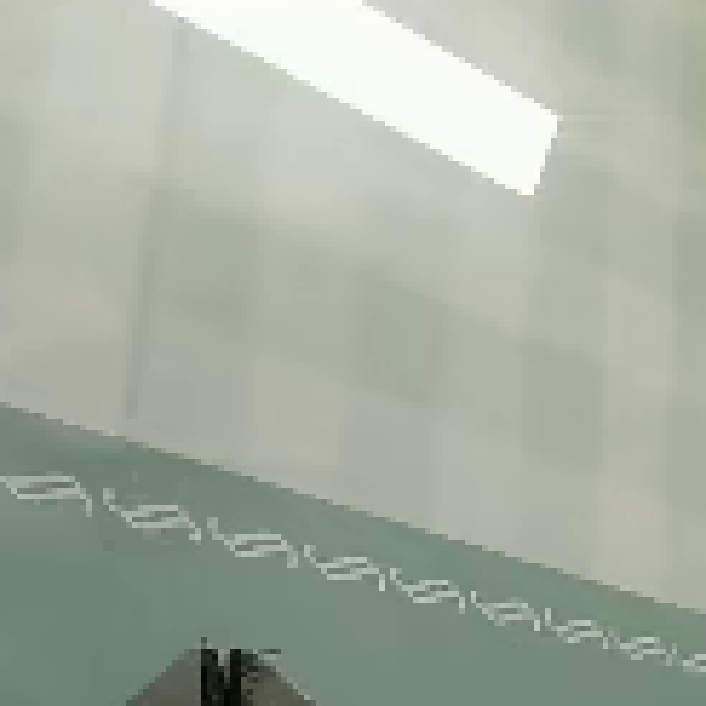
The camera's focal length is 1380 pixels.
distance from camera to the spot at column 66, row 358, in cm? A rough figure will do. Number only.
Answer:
37
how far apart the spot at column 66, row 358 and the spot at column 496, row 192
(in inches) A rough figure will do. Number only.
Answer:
7
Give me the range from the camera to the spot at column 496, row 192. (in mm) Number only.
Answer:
495
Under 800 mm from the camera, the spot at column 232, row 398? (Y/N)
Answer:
Y
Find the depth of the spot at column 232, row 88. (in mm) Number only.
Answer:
424
